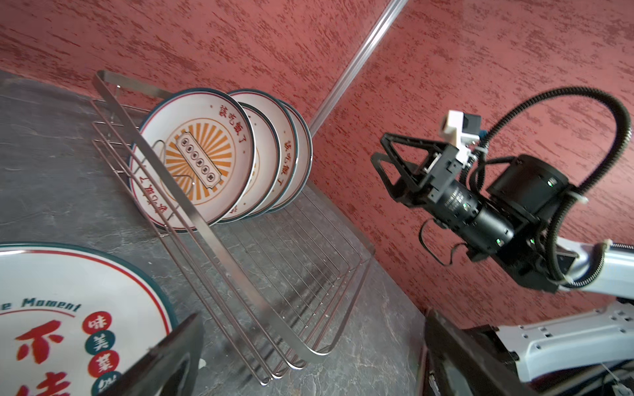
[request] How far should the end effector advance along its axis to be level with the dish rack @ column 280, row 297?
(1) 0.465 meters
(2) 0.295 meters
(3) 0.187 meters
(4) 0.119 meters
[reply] (3) 0.187 meters
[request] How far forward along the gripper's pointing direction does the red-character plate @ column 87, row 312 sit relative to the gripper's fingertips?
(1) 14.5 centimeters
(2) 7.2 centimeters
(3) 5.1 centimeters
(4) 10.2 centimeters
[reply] (2) 7.2 centimeters
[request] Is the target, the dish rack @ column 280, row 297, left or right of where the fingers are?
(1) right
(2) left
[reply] (2) left
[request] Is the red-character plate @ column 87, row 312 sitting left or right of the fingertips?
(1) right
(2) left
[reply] (2) left
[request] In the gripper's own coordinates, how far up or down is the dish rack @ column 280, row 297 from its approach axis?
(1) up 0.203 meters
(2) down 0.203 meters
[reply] (2) down 0.203 meters
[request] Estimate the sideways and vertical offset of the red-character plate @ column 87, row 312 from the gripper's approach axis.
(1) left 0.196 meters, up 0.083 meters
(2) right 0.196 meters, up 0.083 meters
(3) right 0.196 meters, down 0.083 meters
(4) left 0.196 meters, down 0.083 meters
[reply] (4) left 0.196 meters, down 0.083 meters
